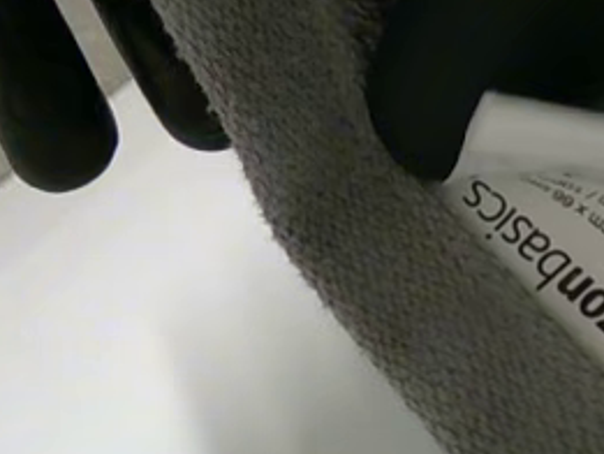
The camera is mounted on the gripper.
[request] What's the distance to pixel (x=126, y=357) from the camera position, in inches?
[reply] 12.7 inches
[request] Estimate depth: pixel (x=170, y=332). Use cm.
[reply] 31.7 centimetres
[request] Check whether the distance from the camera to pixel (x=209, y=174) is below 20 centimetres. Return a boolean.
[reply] false
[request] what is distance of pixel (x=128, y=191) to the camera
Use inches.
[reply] 17.2 inches
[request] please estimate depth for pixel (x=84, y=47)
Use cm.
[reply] 56.1 centimetres
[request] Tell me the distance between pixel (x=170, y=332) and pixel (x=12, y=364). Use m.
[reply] 0.087 metres
